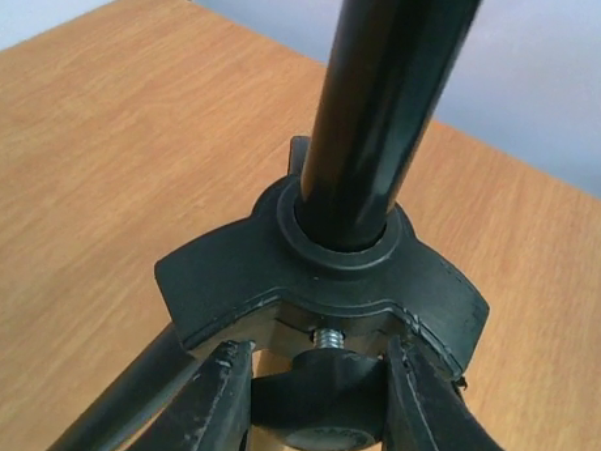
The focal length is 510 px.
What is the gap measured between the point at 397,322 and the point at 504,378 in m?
0.339

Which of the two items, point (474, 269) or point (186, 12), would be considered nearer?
point (474, 269)

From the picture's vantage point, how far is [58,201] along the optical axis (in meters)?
0.429

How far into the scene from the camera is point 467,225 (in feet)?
1.607

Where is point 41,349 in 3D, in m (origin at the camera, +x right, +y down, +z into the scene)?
(-0.174, 0.083, 0.352)

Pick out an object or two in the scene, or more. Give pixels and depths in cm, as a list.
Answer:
- music stand (404,37): 6.7 cm

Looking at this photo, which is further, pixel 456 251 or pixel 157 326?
pixel 456 251

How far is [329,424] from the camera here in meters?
0.087

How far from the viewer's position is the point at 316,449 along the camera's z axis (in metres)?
0.093

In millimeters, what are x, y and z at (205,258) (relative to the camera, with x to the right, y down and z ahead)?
(-19, 6, 103)

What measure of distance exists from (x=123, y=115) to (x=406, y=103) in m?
0.481

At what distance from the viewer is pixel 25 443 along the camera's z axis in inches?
12.49

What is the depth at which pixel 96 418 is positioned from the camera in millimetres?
125

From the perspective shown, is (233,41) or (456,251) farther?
(233,41)

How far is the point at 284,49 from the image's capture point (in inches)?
24.86

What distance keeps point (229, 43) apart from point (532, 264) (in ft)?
1.400

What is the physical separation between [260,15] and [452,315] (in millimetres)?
656

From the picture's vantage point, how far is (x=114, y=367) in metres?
0.353
